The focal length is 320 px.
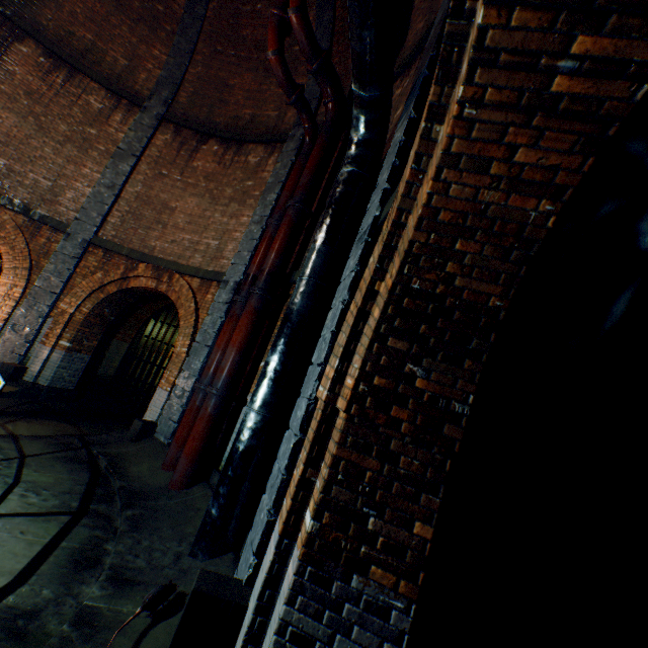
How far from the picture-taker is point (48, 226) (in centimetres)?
977

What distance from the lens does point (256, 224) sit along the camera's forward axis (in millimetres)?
8992

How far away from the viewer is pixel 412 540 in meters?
2.24

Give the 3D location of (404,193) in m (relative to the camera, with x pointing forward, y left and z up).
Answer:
(2.31, -0.57, 0.93)

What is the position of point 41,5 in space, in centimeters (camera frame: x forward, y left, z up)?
(979, 855, 962)

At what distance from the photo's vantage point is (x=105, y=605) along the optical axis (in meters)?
2.97

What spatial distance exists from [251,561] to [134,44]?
50.2 feet

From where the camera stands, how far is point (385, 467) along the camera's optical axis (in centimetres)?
241

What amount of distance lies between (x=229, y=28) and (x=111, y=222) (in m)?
7.90

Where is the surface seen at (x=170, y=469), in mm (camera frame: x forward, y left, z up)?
(6391, 3026, -2866)

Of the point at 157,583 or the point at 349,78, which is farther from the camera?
the point at 349,78

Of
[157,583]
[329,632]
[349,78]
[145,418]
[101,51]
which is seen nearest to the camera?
[329,632]

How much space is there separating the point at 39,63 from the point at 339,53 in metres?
9.11

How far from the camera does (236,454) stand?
420 cm

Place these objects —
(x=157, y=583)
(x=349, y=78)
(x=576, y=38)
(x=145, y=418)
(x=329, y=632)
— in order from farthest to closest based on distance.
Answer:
(x=349, y=78) → (x=145, y=418) → (x=157, y=583) → (x=329, y=632) → (x=576, y=38)

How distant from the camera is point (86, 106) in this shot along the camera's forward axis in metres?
10.4

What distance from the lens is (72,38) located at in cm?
1028

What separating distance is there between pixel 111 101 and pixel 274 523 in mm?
13719

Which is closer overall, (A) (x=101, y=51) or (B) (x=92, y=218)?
(B) (x=92, y=218)

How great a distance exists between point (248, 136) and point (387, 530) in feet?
38.9

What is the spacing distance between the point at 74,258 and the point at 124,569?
9.32 metres

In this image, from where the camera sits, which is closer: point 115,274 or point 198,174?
point 115,274

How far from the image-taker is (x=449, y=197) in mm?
1957
